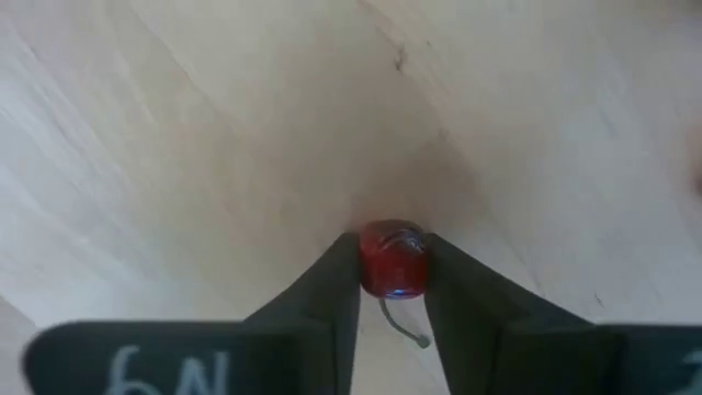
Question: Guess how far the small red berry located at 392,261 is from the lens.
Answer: 9.3 centimeters.

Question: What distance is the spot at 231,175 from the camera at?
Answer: 9.6 centimeters.

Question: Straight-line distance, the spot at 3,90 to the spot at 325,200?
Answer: 8.3 centimeters.

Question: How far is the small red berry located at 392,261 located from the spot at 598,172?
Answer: 6.5 centimeters.

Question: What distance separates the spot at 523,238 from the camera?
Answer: 10.5 centimeters.

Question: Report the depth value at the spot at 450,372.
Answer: 8.0 centimeters.

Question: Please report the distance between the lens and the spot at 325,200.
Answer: 9.9 centimeters.

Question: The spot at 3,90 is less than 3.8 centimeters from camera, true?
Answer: No.

